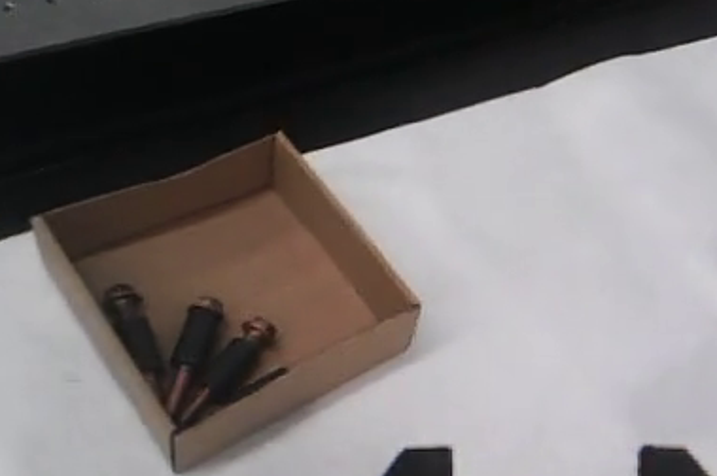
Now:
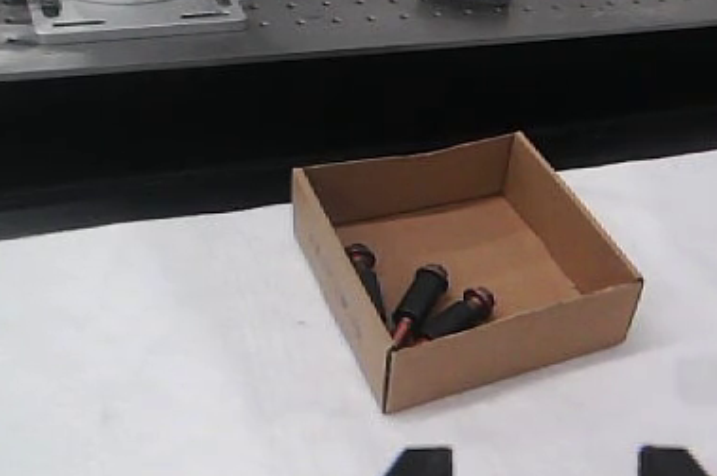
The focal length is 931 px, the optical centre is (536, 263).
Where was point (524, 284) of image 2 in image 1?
[304, 297]
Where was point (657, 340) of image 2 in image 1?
[442, 338]
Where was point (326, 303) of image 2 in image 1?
[94, 353]
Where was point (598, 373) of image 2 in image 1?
[385, 386]
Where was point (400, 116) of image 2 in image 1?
[145, 95]
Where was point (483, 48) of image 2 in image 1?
[229, 16]
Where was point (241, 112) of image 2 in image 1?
out of view
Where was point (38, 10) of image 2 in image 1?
out of view
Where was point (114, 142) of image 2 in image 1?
out of view
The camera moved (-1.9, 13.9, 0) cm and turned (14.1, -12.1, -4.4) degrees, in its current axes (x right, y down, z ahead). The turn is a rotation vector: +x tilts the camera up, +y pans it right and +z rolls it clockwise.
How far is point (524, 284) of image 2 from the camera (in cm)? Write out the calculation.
Match in image 1: (304, 297)
Lens distortion: small
Without the rotation = (304, 297) rotated by (-14.1, 12.1, 4.4) degrees = (490, 518)
Parallax in y = 518 - 284 = 234 px
Pixels from centre = 518 - 263 = 255 px
Depth = (focal length * move down - pixels from centre * move ahead) / parallax = (931 * 13.9 - 255 * 0) / 234 = (12940.9 - 0) / 234 = 12940.9 / 234 = 55.3 cm
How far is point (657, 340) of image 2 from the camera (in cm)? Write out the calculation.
Match in image 1: (442, 338)
Lens distortion: small
Without the rotation = (442, 338) rotated by (-14.1, 12.1, 4.4) degrees = (625, 579)
Parallax in y = 579 - 340 = 239 px
Pixels from centre = 579 - 263 = 316 px
Depth = (focal length * move down - pixels from centre * move ahead) / parallax = (931 * 13.9 - 316 * 0) / 239 = (12940.9 - 0) / 239 = 12940.9 / 239 = 54.1 cm
